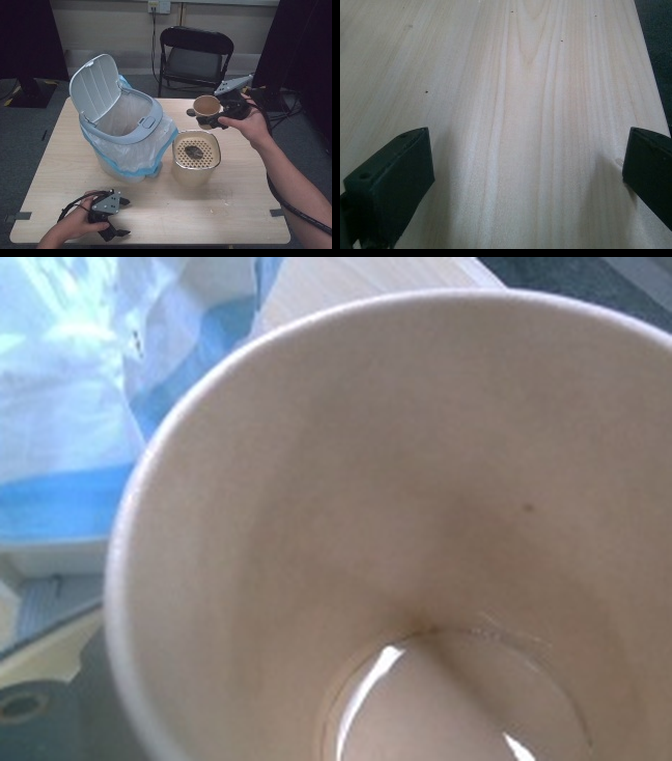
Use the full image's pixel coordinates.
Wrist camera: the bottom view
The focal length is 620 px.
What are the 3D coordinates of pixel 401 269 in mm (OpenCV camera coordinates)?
(55, -195, 514)

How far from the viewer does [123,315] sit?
0.478ft

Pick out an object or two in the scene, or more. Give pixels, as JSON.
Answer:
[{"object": "cup", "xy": [476, 524]}]

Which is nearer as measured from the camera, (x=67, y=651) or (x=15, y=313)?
(x=15, y=313)

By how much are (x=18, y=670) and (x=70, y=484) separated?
0.072 m

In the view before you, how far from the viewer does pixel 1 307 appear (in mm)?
143

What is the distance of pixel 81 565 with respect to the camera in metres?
0.308

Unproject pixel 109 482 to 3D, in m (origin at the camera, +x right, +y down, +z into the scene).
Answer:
(-0.055, -0.006, 0.157)

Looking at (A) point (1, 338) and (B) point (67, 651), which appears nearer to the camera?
(A) point (1, 338)

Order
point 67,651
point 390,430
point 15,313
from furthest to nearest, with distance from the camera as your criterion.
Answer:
1. point 67,651
2. point 15,313
3. point 390,430

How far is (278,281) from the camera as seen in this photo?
1.640ft

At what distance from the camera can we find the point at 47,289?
139mm

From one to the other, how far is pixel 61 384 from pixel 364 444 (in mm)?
75

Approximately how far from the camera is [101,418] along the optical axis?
14.9cm

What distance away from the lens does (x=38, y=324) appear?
5.57 inches

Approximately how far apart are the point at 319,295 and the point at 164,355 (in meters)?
0.354

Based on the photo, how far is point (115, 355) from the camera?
0.142 m
